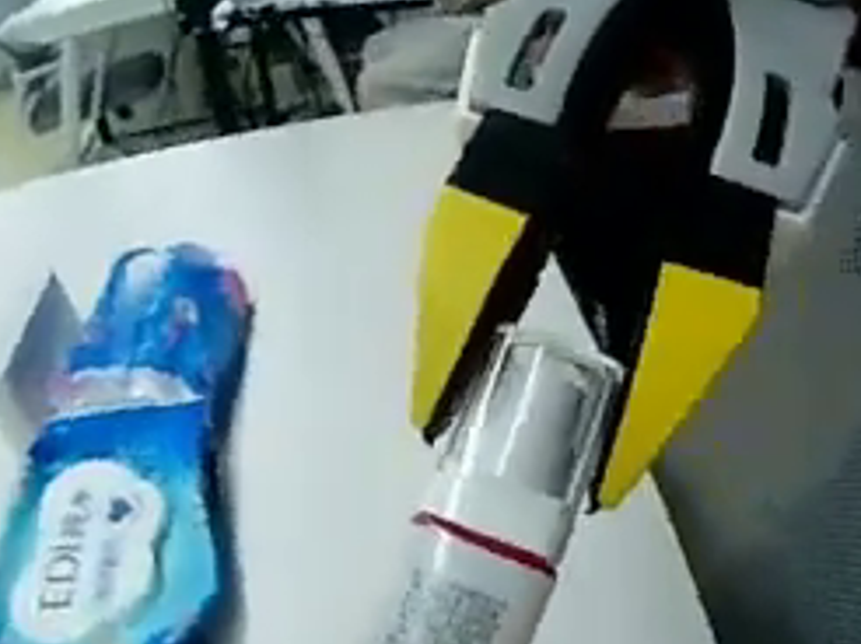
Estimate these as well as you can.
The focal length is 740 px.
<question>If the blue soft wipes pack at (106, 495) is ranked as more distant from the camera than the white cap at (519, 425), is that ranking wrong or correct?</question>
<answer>correct</answer>
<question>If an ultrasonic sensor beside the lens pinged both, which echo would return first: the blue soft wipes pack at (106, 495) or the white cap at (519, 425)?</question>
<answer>the white cap</answer>
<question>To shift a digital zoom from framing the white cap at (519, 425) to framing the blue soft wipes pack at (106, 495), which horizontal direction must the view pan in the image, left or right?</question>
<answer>left</answer>
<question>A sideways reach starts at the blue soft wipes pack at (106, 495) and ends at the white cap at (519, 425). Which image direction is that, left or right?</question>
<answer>right</answer>
